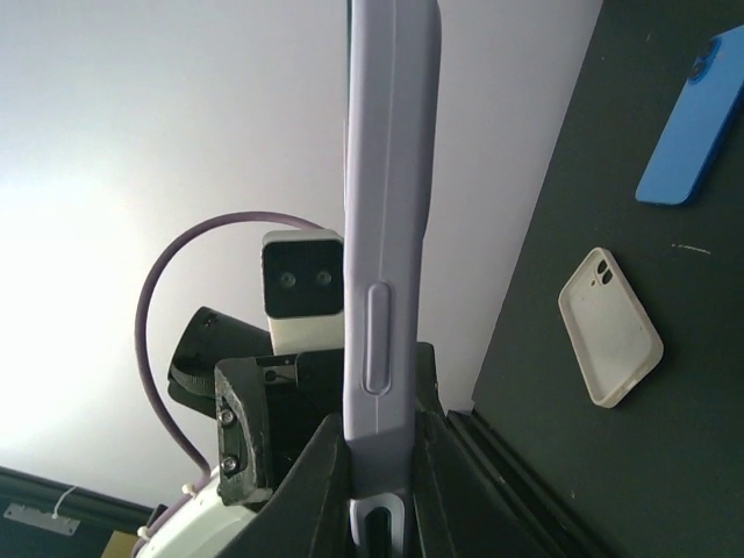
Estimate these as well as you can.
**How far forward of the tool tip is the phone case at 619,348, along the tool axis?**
~24.9 centimetres.

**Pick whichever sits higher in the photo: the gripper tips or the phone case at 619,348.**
The phone case at 619,348.

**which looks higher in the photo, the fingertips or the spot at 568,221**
The spot at 568,221.

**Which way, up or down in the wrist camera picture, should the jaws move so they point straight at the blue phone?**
Up.

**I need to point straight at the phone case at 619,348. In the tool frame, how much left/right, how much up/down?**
20.4 centimetres right, 14.6 centimetres down.

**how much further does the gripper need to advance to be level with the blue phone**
~32.0 centimetres.

